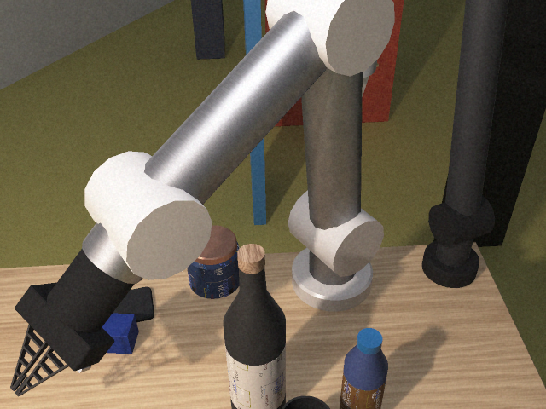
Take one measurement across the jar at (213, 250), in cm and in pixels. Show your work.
True size ≈ 12.1 cm
Endpoints: (212, 298), (214, 225)
Apparent size = √((214 − 212)² + (298 − 225)²) = 73 px
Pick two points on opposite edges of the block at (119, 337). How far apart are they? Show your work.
True size ≈ 6.0 cm
Endpoints: (119, 353), (121, 313)
Apparent size = √((121 − 119)² + (353 − 313)²) = 40 px
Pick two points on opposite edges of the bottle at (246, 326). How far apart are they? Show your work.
True size ≈ 7.3 cm
Endpoints: (223, 326), (285, 326)
Apparent size = 285 − 223 = 62 px
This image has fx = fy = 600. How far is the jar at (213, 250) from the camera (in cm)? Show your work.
Distance from the camera = focal length × true size / apparent size = 600 × 12.1 / 73 = 99.5 cm
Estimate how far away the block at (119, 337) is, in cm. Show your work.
Distance from the camera = focal length × true size / apparent size = 600 × 6.0 / 40 = 90.0 cm
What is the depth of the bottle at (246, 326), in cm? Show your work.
Distance from the camera = focal length × true size / apparent size = 600 × 7.3 / 62 = 70.6 cm
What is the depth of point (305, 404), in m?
0.754
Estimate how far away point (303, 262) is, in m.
1.009
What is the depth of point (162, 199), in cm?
61.6
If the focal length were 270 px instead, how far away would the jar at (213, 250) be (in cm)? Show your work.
Distance from the camera = focal length × true size / apparent size = 270 × 12.1 / 73 = 44.8 cm
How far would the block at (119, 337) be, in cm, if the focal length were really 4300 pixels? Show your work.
Distance from the camera = focal length × true size / apparent size = 4300 × 6.0 / 40 = 645.0 cm
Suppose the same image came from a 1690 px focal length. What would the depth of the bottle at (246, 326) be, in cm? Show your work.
Distance from the camera = focal length × true size / apparent size = 1690 × 7.3 / 62 = 199.0 cm
